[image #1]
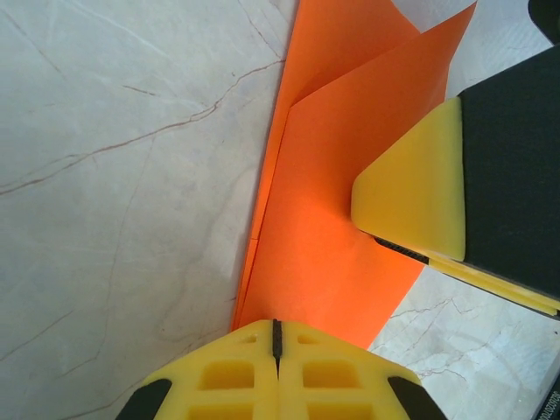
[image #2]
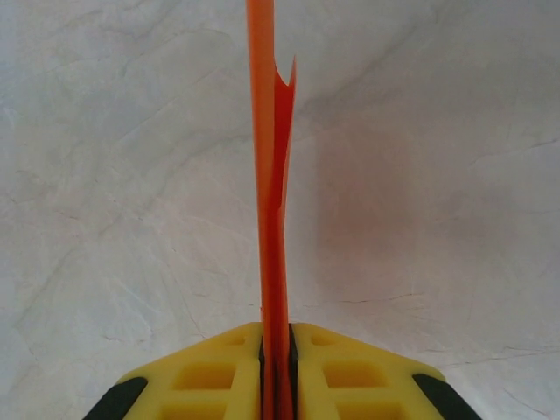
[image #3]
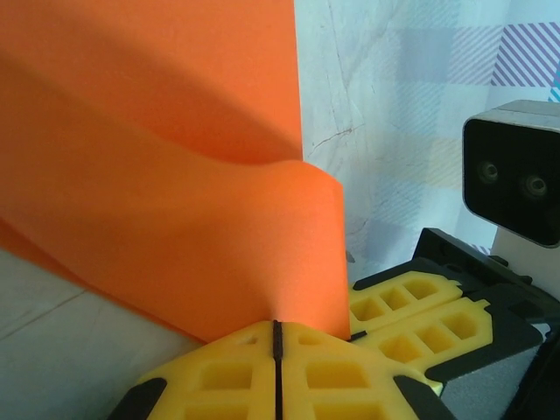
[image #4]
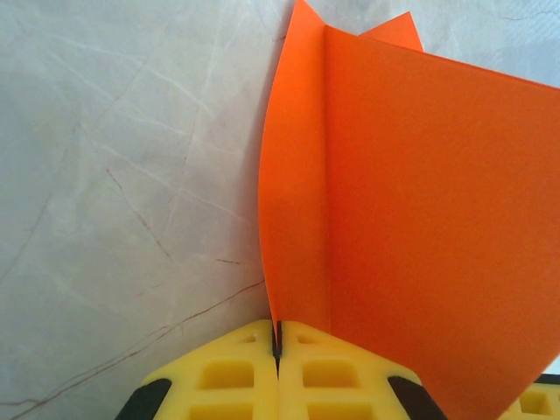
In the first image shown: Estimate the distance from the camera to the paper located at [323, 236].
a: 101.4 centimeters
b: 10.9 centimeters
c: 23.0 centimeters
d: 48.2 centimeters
b
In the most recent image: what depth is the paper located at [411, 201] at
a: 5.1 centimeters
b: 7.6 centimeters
b
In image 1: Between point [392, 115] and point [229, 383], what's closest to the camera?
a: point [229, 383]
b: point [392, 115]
a
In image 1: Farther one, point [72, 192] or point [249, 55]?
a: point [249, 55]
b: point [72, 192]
a
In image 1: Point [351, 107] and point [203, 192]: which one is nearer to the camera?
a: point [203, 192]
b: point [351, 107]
a
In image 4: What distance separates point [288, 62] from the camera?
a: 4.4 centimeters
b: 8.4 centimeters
b
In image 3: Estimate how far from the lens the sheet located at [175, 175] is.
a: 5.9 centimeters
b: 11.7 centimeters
a
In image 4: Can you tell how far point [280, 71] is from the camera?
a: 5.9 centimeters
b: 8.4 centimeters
b
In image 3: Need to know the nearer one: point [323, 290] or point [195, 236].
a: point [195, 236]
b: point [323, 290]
a
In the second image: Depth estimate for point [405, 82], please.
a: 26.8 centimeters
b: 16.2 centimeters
b
